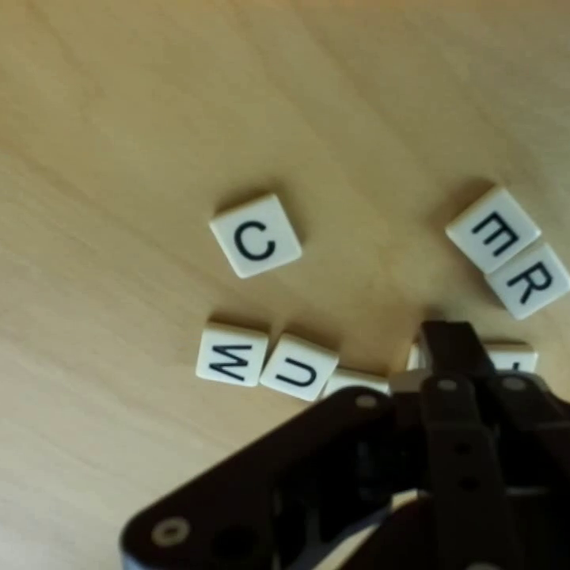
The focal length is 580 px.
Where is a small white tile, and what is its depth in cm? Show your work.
Position in the image: (252, 228)
Edges: (224, 252), (289, 222)
Apparent size = √((289 - 224)² + (252 - 222)²) = 72 px
Actual size ≈ 1.9 cm
Distance = focal length × actual size / apparent size = 580 × 1.9 / 72 = 15.3 cm
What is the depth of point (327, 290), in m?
0.164
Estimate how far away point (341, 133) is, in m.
0.142
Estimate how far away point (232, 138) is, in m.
0.141
